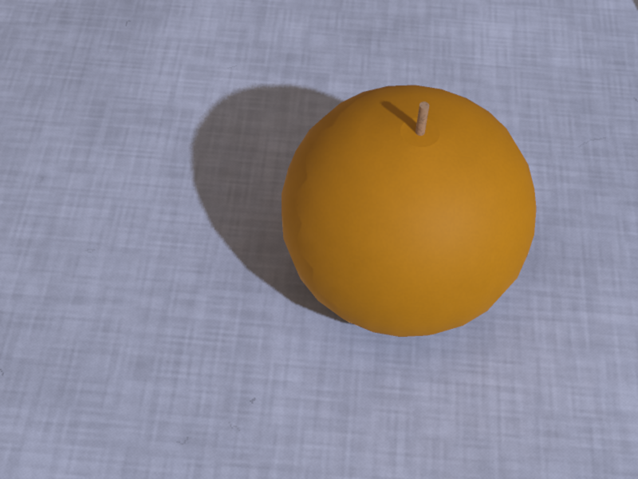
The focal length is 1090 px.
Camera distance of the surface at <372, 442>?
Around 12.1 inches.
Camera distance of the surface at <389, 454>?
Around 12.0 inches.
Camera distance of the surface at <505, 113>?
Around 15.1 inches.
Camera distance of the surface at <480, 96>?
Around 15.3 inches.
